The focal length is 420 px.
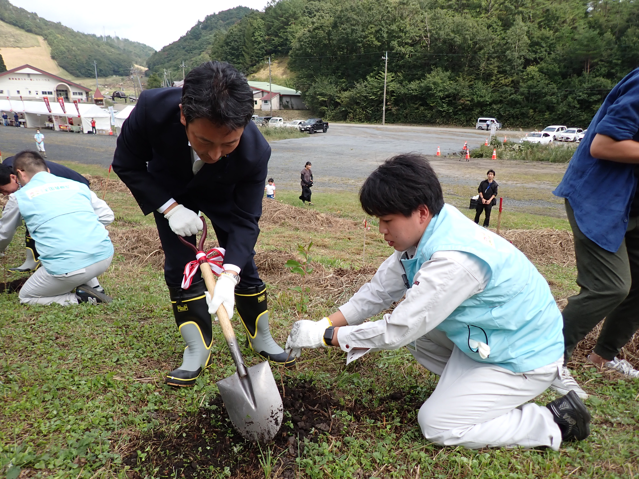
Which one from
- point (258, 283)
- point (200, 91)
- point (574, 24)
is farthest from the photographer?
point (574, 24)

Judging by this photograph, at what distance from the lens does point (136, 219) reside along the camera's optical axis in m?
7.11

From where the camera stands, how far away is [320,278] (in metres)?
4.23

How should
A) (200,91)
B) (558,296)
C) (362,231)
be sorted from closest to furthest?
(200,91) < (558,296) < (362,231)

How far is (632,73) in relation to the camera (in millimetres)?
2238

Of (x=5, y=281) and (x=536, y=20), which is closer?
(x=5, y=281)

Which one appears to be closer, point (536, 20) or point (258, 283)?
point (258, 283)

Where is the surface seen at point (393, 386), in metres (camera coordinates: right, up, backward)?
(0.45, -0.89, -2.52)

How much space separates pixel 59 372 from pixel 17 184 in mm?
2739

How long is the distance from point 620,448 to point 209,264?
227 cm

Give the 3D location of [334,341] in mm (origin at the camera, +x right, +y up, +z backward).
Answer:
(75, -506, -2049)

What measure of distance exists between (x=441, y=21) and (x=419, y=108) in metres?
11.2

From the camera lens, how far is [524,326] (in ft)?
6.32

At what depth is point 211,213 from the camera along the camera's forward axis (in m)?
2.53

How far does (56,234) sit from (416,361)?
10.1 ft

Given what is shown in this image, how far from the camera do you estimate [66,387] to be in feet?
7.81

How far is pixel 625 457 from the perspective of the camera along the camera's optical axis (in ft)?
6.24

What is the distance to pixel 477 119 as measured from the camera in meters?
40.9

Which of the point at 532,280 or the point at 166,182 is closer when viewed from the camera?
the point at 532,280

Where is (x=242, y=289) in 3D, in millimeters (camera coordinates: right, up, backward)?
(-498, -326, -2688)

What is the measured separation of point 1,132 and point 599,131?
118 ft

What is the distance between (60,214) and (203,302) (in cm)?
186

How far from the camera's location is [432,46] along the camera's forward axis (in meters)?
48.1
